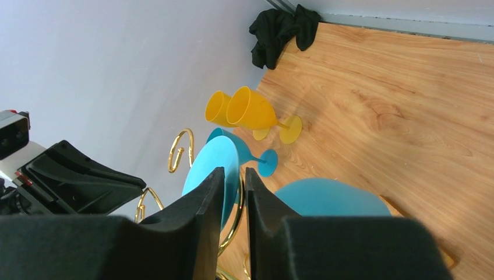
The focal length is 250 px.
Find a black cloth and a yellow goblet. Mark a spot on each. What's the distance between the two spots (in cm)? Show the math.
Black cloth: at (277, 25), depth ~ 72.3 cm
Yellow goblet: at (251, 114), depth ~ 51.2 cm
Gap in the image plane ~ 28.7 cm
Depth gap = 72.3 - 51.2 = 21.1 cm
Distance = sqrt(gap in the image plane**2 + depth gap**2) = sqrt(28.7**2 + 21.1**2) = 35.6 cm
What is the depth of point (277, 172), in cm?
61.5
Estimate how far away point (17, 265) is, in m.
0.03
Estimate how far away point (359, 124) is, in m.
0.48
